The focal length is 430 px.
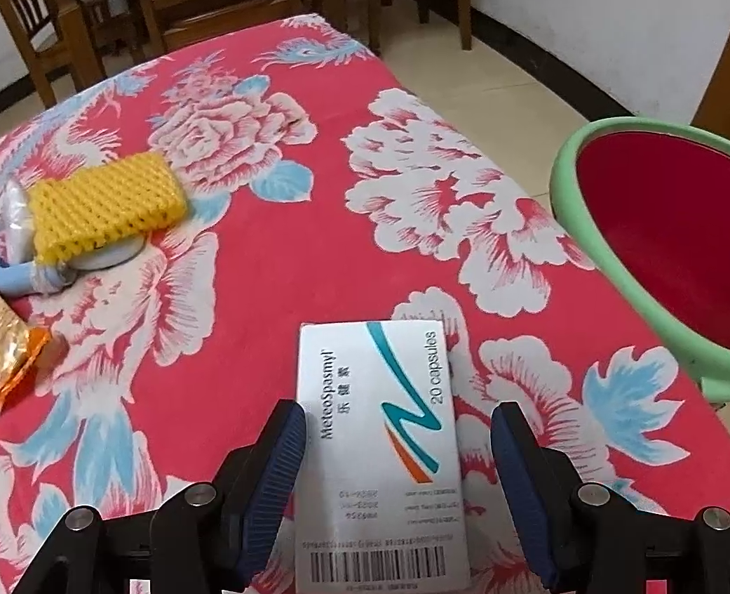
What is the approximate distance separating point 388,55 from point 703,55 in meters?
1.102

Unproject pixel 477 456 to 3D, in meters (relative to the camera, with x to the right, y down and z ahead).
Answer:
(0.038, 0.055, 0.139)

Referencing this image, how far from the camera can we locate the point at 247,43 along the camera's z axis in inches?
13.71

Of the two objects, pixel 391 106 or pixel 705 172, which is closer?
pixel 391 106

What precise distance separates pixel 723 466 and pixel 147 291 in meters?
0.266

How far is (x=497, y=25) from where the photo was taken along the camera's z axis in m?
1.386

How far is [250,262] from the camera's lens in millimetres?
191

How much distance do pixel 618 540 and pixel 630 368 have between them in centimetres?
11.4

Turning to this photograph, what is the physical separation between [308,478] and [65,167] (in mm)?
293

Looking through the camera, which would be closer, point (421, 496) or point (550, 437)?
point (421, 496)

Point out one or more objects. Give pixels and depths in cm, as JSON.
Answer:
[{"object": "floral tablecloth", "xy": [244, 267], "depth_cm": 19.0}]

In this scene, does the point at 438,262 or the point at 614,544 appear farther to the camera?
the point at 438,262

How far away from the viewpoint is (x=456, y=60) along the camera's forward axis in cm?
141.7

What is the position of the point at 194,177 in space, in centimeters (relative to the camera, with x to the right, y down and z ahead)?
(-9.9, -6.8, 22.9)

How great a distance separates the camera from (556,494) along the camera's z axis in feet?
0.246

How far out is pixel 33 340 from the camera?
157 millimetres

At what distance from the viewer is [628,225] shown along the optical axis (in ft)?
1.222

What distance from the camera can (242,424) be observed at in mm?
149
